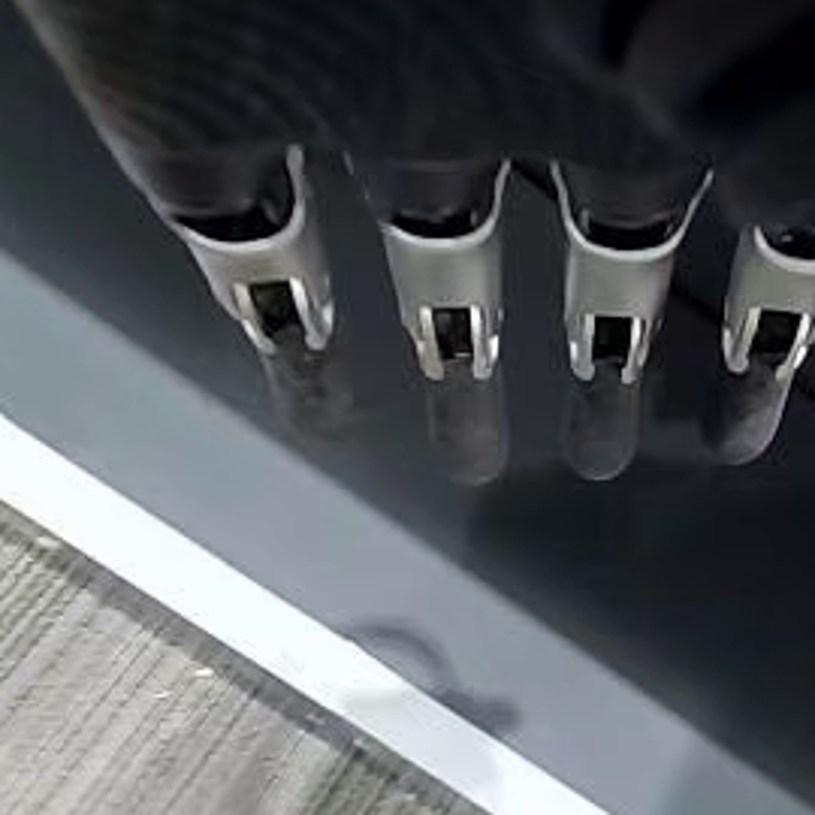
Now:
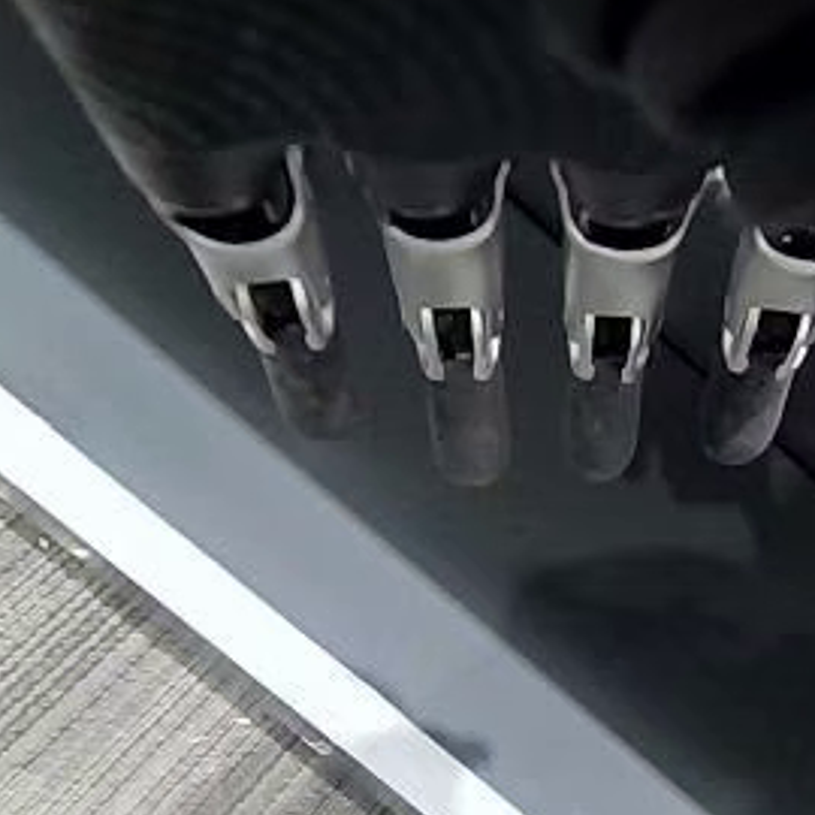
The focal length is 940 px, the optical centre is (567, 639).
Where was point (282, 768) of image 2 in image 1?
[250, 716]
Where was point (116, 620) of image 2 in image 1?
[61, 582]
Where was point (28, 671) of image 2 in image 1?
out of view
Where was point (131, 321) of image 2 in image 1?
[18, 262]
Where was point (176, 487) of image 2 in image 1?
[87, 434]
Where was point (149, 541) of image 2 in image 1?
[65, 493]
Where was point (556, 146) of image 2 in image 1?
on the gripper
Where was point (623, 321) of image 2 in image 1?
on the gripper
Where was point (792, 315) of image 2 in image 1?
on the gripper
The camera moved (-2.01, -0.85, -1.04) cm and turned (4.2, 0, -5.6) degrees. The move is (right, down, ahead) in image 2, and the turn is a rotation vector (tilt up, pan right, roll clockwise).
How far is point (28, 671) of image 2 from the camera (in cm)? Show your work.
Same point in image 1: out of view, so can't triangulate
Depth ~ 50.4 cm
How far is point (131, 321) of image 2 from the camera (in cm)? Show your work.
Same point in image 1: (18, 262)
Lens distortion: small
With the camera's turn undone = (18, 262) rotated by (-4.2, 0, 5.6) degrees = (68, 290)
Parallax in x = 68 - 131 = -63 px
Pixels from centre = 68 - 567 = -499 px
Depth = (focal length * move right - pixels from centre * move ahead) / parallax = (940 * (-2.01) - (-499) * (-1.04)) / (-63) = (-1889.4 - 518.96) / (-63) = -2408.36 / (-63) = 38.2 cm
